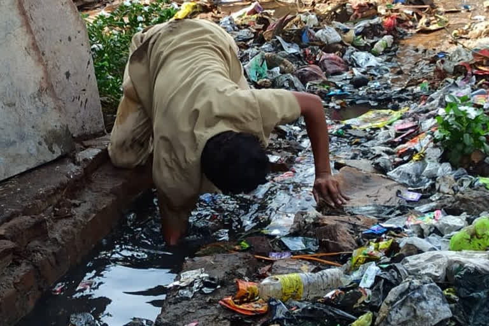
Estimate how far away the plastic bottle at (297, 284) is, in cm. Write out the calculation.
Opposite edges: (258, 290), (348, 279)
Actual size ≈ 39.8 cm
Size in the image = √((348 - 258)² + (290 - 279)²) = 91 px
Focal length ≈ 630 px
Depth = focal length × actual size / size in the image = 630 × 39.8 / 91 = 275.5 cm
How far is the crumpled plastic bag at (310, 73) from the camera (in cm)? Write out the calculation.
Opposite edges: (296, 76), (322, 71)
Actual size ≈ 29.8 cm
Size in the image = √((322 - 296)² + (76 - 71)²) = 26 px
Depth = focal length × actual size / size in the image = 630 × 29.8 / 26 = 722.1 cm
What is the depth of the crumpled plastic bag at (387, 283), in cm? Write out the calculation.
Opposite edges: (401, 264), (367, 303)
Actual size ≈ 21.2 cm
Size in the image = √((401 - 367)² + (303 - 264)²) = 52 px
Depth = focal length × actual size / size in the image = 630 × 21.2 / 52 = 256.8 cm
